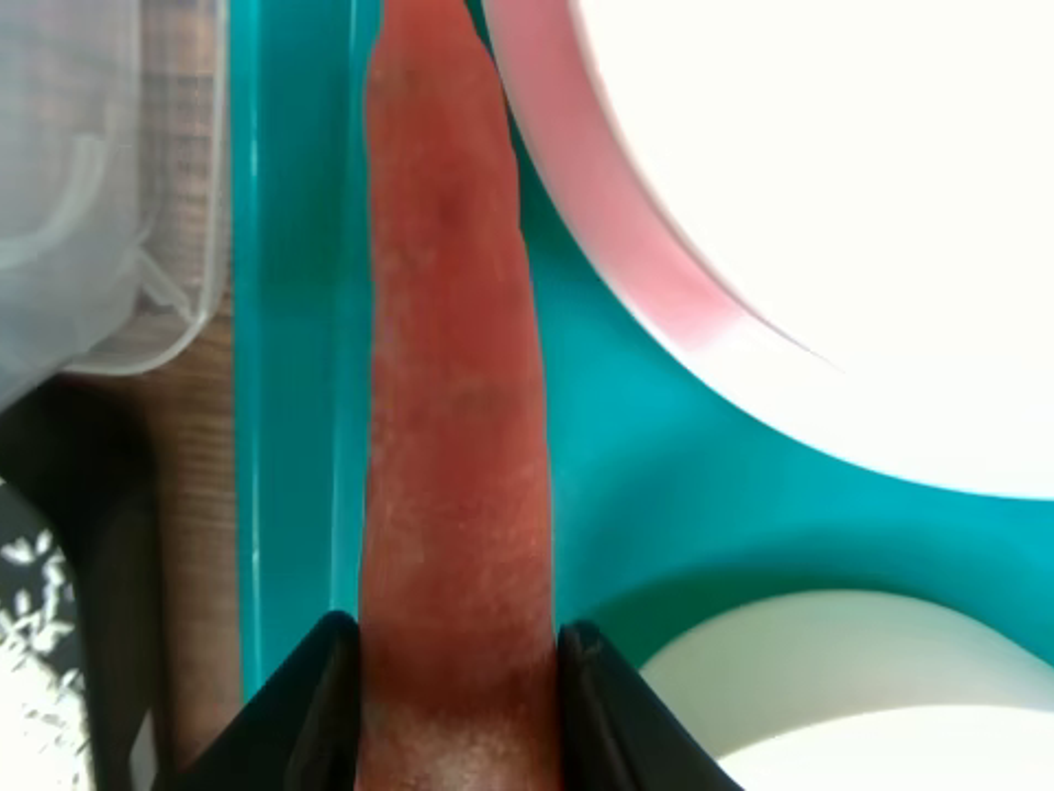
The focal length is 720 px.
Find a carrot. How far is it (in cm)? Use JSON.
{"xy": [455, 552], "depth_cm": 8.3}
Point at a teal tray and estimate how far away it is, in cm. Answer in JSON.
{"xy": [714, 517], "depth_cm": 14.5}
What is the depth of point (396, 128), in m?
0.09
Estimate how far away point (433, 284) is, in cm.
8.8
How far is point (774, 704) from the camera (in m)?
0.12
